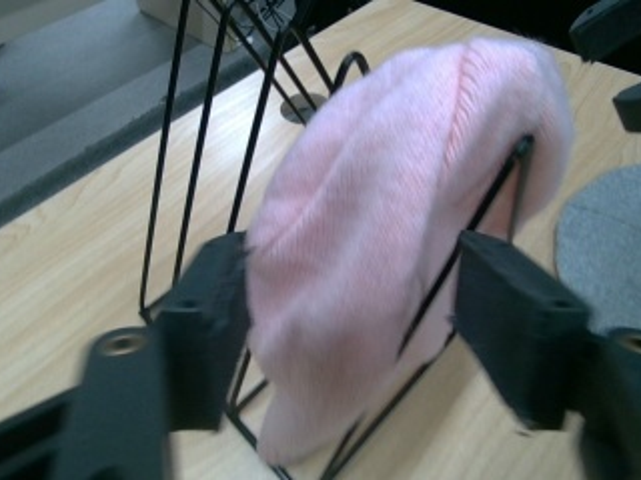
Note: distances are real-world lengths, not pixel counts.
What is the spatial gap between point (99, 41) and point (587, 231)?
6.041 ft

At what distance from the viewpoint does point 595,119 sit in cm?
40.0

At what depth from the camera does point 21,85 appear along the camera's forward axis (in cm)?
146.4

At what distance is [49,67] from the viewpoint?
5.017 ft

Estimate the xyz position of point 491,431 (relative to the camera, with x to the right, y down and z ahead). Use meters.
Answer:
(0.094, 0.105, 0.241)

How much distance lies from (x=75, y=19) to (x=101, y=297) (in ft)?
6.34

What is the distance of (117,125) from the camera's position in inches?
52.10

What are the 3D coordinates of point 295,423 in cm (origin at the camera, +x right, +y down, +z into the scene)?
(-1.0, 7.0, 16.5)

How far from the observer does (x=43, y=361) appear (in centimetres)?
26.7

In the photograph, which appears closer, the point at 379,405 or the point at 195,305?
the point at 195,305

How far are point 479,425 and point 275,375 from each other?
0.15 m

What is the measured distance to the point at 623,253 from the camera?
0.31 m

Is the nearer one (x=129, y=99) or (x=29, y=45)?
(x=129, y=99)

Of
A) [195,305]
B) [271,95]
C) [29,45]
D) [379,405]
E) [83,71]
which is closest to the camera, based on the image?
[195,305]

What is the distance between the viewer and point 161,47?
5.243 ft

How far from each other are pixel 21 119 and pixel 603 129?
1.57 m

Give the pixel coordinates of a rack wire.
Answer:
[471,225]

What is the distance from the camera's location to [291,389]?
153 millimetres
